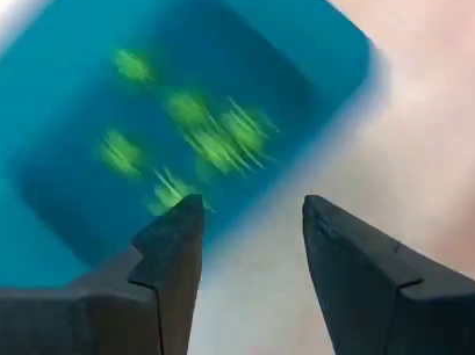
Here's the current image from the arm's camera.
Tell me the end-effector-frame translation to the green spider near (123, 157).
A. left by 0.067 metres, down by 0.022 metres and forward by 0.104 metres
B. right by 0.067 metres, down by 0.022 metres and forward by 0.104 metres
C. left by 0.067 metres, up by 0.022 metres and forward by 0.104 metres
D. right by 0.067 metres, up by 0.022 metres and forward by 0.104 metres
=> A. left by 0.067 metres, down by 0.022 metres and forward by 0.104 metres
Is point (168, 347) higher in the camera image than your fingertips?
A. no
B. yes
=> A. no
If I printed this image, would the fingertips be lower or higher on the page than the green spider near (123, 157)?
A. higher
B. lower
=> B. lower
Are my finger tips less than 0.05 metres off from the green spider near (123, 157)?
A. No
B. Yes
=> A. No
